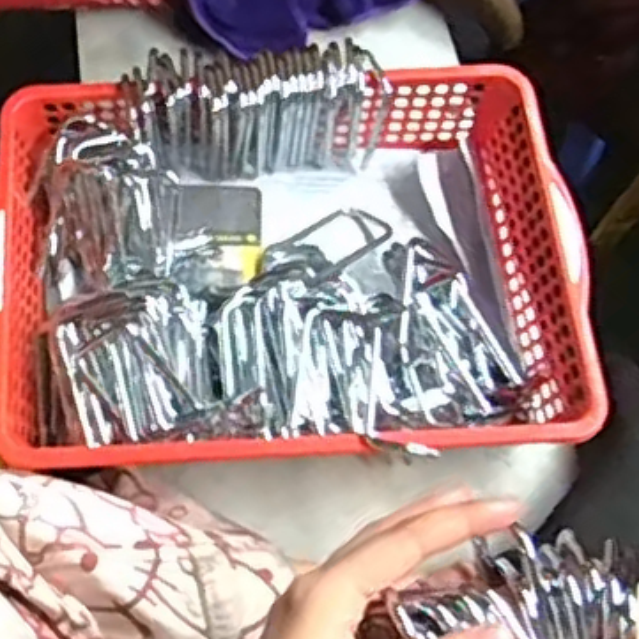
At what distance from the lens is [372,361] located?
2.091 ft

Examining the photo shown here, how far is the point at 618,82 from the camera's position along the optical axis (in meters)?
0.922

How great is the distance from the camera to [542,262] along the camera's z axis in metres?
0.670

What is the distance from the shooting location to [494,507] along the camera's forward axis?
0.402m

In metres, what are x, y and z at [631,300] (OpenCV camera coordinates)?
(0.374, -0.029, 1.273)

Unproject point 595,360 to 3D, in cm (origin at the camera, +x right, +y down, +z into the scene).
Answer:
(15.9, 2.1, 61.2)

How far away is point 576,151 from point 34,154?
599 millimetres

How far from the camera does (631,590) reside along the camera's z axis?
15.88 inches

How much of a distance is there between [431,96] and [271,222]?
14.7cm

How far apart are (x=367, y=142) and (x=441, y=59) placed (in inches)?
5.06

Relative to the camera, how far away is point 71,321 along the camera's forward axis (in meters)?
0.603

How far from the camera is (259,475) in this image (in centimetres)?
65.2

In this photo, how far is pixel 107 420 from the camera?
613 millimetres

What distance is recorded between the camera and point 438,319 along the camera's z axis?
643 millimetres

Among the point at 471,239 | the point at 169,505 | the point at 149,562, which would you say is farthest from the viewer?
the point at 471,239

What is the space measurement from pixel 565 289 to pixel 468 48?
0.267 meters

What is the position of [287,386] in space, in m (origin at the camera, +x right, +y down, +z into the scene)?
(-0.021, 0.040, 0.623)

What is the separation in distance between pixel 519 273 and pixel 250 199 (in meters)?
0.197

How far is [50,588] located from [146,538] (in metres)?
0.060

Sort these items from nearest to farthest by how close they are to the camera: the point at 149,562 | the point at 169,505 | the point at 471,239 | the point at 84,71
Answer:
the point at 149,562, the point at 169,505, the point at 471,239, the point at 84,71

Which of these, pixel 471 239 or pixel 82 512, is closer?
pixel 82 512

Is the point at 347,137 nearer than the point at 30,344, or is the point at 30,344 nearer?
the point at 30,344

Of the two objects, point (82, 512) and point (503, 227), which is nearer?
point (82, 512)
